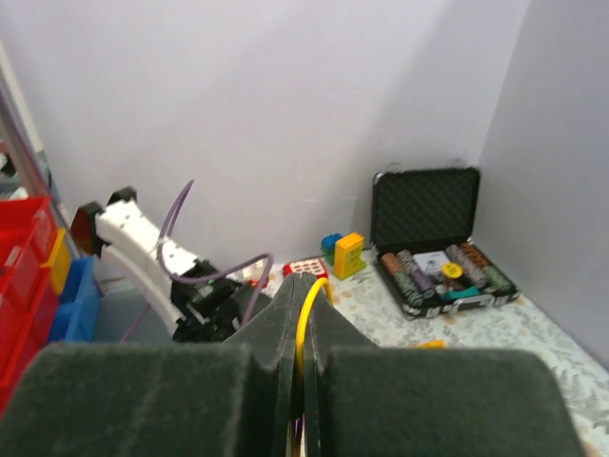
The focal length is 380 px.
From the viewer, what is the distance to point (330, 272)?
37.83 inches

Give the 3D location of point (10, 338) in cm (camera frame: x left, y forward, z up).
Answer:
(41.0, 51.5, -14.7)

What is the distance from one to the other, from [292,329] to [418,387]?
0.059 metres

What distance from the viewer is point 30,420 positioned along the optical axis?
30mm

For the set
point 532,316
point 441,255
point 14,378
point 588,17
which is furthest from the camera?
point 441,255

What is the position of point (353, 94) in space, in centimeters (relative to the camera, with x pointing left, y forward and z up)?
(-11.0, 84.1, 31.1)

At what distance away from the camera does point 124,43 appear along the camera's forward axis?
0.669m

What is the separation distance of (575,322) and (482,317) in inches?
7.25

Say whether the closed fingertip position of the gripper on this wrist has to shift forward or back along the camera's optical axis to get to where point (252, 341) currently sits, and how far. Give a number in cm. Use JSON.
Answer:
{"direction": "back", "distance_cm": 6.9}

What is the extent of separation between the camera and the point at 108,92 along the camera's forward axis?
0.706 metres

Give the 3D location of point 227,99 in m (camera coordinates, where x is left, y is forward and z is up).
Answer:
(0.160, 0.775, 0.277)

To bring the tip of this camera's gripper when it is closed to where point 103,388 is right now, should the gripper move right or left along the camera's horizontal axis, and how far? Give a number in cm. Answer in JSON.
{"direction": "left", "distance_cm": 1.6}

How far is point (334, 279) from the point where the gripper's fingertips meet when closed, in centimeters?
80.3

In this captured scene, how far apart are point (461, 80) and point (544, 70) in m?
0.165

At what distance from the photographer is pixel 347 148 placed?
3.009 feet

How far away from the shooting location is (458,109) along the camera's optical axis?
910 millimetres

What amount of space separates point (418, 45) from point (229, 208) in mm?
564

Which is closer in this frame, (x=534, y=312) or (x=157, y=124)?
(x=157, y=124)

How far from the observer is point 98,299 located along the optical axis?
837mm

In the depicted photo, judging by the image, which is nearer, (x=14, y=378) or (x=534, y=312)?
(x=14, y=378)

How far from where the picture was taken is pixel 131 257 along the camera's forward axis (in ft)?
2.004

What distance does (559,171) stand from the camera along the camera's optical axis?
782 mm

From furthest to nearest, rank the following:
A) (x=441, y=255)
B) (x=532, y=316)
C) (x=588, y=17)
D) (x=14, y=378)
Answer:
1. (x=441, y=255)
2. (x=532, y=316)
3. (x=588, y=17)
4. (x=14, y=378)

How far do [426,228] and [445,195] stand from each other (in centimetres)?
10.1

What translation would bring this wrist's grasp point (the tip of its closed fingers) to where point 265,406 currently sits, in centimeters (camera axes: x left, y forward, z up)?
(0.4, -9.8, -0.5)

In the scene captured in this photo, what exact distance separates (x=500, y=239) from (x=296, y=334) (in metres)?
1.023
